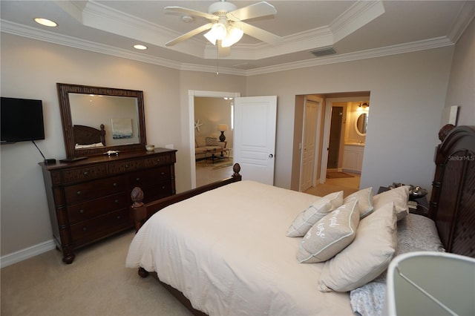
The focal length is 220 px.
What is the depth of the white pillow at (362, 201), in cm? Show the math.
Edge pixels: (361, 189), (361, 218)
Actual size: about 21.2 cm
Size in the image = 218 - 189 = 29 px
Distance = focal length * actual size / size in the image = 220 * 21.2 / 29 = 160.8 cm
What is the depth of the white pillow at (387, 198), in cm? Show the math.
Edge pixels: (373, 203), (408, 203)
Actual size: about 25.6 cm
Size in the image = 408 - 373 = 35 px
Distance = focal length * actual size / size in the image = 220 * 25.6 / 35 = 160.9 cm
